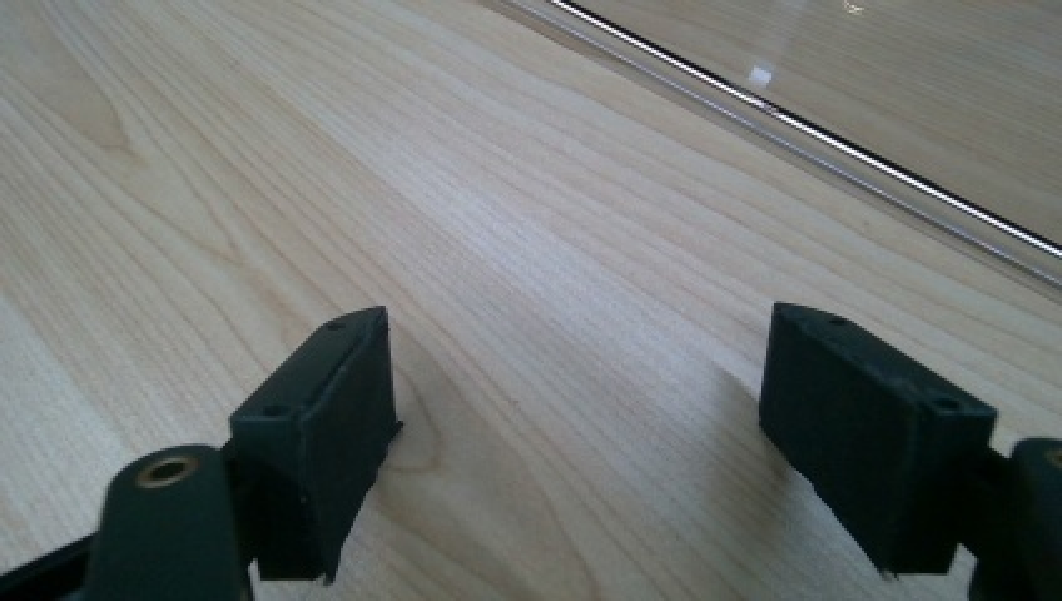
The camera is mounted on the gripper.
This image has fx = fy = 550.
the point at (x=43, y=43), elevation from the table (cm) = 0.0
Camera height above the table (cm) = 10.3
